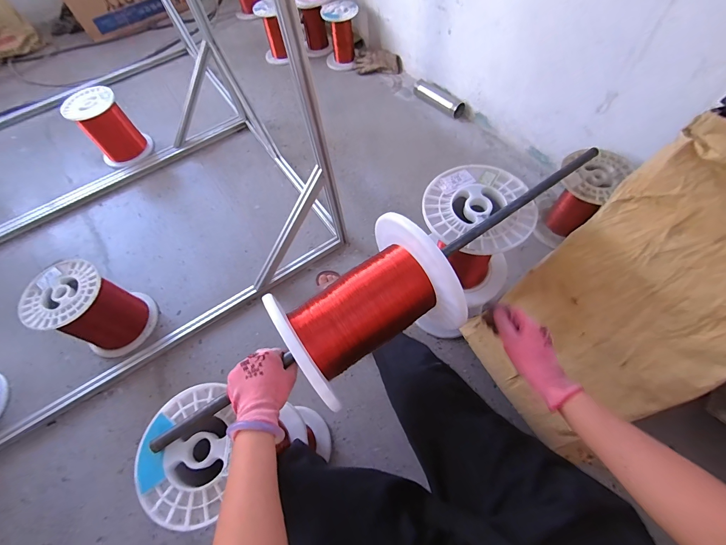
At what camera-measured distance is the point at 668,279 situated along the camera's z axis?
509 mm

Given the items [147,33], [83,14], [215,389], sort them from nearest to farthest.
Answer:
1. [215,389]
2. [83,14]
3. [147,33]

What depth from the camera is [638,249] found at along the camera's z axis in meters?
0.518

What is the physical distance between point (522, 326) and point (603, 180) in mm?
661

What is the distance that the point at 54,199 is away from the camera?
128.7cm

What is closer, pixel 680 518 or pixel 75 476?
pixel 680 518

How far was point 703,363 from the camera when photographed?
0.497 metres

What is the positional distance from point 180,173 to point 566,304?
4.767 feet

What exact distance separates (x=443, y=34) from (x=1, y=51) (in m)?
2.394

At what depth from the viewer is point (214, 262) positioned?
1.134 m

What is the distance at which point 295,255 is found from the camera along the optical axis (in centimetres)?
110.0

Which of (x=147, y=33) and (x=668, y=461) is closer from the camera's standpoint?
(x=668, y=461)

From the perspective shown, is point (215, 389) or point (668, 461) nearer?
point (668, 461)

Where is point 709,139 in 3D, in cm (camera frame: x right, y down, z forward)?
(47.4, -18.1, 44.8)

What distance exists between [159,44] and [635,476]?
113.11 inches

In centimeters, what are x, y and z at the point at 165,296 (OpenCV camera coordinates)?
(-64.2, 7.8, 106.2)

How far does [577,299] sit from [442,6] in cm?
114.2

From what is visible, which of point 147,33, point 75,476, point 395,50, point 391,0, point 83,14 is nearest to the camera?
point 75,476

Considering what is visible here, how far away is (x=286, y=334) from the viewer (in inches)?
15.88

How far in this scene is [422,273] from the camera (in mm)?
479

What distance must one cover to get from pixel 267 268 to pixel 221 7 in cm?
201.3

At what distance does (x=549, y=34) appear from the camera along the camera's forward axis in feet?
3.056

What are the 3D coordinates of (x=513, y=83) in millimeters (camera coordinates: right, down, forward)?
(505, -633, 1101)
